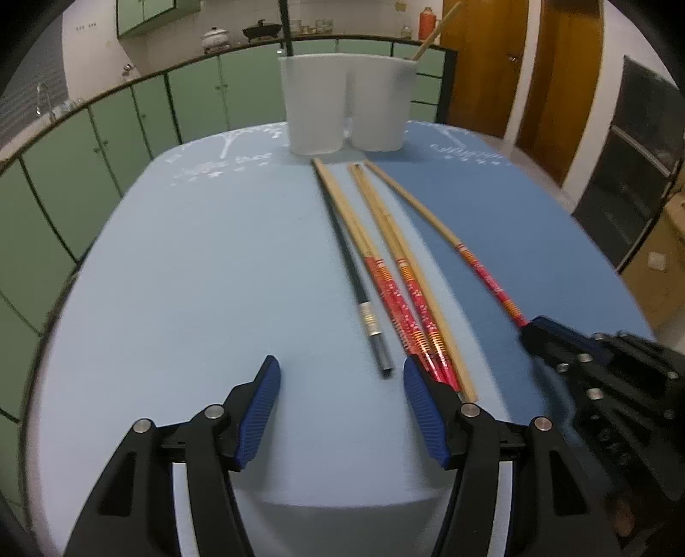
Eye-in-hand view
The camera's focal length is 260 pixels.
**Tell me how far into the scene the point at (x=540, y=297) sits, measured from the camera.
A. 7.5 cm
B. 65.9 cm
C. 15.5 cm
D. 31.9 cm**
C

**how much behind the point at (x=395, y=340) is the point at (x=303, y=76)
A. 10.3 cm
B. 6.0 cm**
B

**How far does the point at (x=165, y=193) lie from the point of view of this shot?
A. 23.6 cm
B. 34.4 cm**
A

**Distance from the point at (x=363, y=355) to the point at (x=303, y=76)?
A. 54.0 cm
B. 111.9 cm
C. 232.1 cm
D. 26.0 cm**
D

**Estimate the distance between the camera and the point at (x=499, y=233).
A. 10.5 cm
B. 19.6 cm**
B

